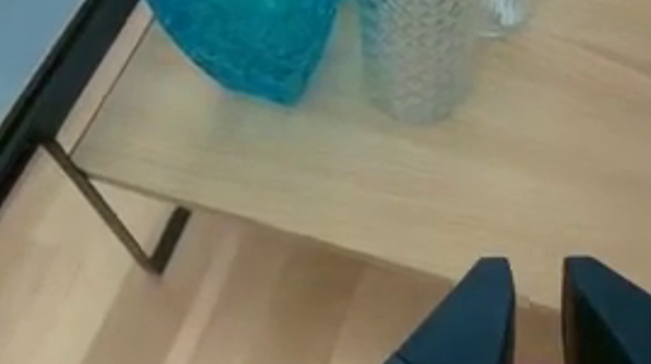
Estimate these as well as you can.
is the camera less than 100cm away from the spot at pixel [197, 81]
yes
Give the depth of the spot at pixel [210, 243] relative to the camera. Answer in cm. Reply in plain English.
It's about 53.4cm away.
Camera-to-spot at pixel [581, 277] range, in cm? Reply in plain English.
9.3cm from the camera.
